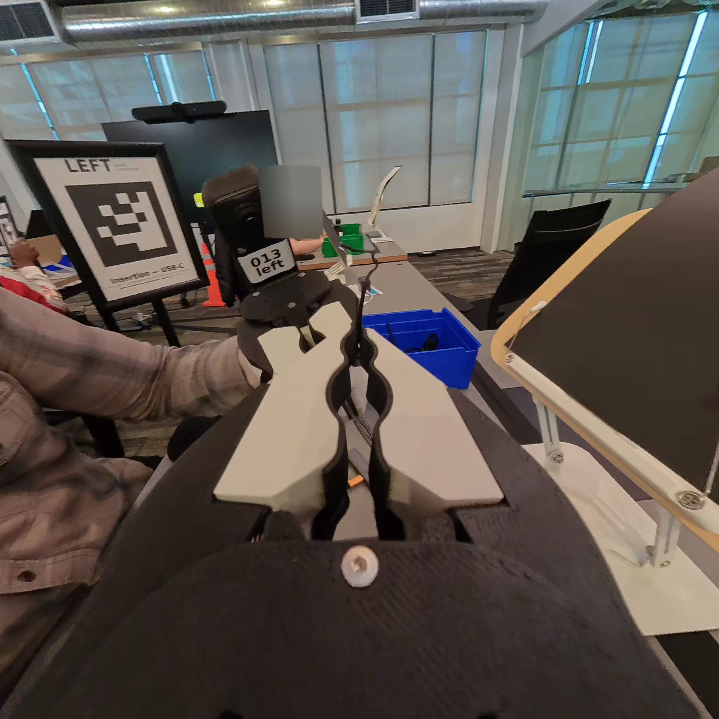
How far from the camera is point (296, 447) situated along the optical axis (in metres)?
0.075

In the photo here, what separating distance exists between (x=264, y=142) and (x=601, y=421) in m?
3.873

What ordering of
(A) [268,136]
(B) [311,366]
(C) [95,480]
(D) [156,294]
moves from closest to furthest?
(B) [311,366]
(C) [95,480]
(D) [156,294]
(A) [268,136]

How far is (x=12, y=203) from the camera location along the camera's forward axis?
151.03 inches

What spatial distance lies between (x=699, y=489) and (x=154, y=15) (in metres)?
5.277

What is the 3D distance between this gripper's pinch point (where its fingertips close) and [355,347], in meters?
0.026

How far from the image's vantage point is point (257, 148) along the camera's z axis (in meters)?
3.149

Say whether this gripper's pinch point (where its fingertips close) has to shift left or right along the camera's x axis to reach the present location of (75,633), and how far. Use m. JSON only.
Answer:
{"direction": "left", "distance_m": 0.043}

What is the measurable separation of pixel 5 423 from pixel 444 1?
5074 millimetres

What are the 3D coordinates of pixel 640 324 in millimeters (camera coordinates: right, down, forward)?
(262, -33, 281)

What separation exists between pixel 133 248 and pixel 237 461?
802 millimetres

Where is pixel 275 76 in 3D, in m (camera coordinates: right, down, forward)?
(-1.115, -3.764, 4.019)

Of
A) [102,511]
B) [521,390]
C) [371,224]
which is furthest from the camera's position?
[371,224]

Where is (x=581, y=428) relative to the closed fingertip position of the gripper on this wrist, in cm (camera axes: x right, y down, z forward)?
(19.5, 7.5, 11.2)

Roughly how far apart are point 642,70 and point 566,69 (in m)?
1.031

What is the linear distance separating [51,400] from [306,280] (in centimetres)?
37.5

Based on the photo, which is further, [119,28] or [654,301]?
[119,28]

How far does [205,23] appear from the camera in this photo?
322.2 cm

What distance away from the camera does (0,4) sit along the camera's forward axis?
9.614ft

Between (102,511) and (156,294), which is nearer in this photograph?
(102,511)

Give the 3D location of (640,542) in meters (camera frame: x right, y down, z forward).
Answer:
(0.305, 0.198, 0.327)

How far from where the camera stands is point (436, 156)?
15.137ft

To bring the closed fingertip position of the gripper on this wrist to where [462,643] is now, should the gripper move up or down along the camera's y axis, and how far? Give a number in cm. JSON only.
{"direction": "down", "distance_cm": 5.4}

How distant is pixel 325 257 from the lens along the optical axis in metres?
2.072

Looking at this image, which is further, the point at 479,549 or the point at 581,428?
the point at 581,428

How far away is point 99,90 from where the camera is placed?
12.633 feet

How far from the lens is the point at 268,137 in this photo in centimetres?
311.5
